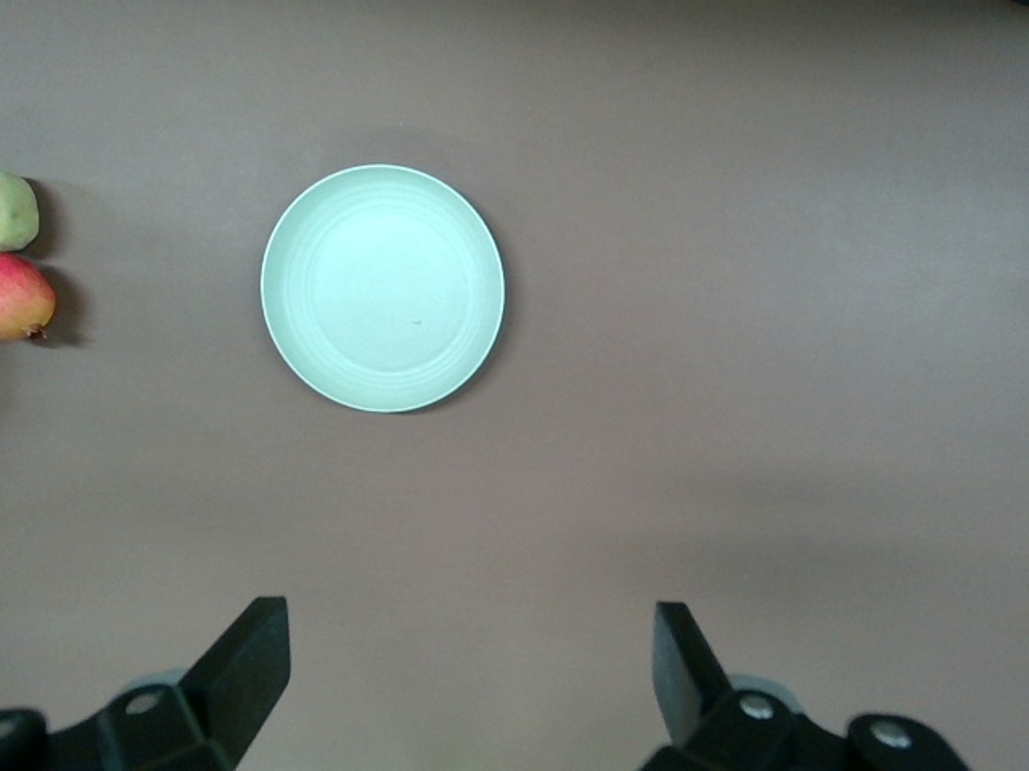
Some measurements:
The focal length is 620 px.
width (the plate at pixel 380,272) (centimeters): 22.8
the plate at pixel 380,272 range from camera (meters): 0.591
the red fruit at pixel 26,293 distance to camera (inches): 22.0
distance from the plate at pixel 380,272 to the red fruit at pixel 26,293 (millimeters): 317
